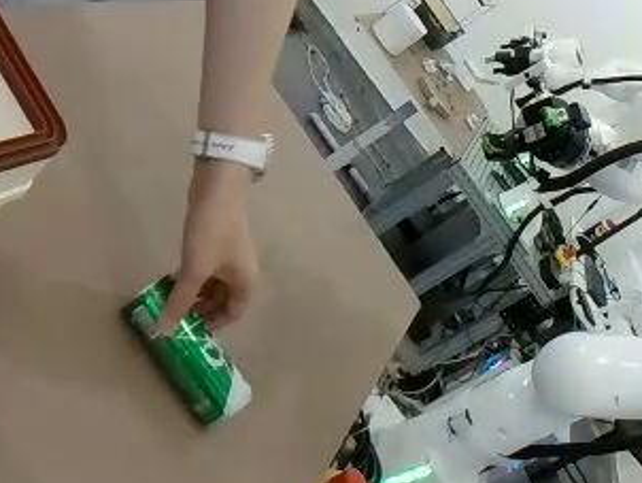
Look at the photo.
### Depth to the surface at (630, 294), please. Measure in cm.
about 314.8 centimetres

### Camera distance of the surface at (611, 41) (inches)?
about 162.4 inches

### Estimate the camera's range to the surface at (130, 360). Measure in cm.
about 64.7 centimetres

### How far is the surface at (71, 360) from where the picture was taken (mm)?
about 593 millimetres

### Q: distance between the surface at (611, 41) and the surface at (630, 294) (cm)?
about 172.6 centimetres

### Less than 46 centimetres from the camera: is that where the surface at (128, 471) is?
nope

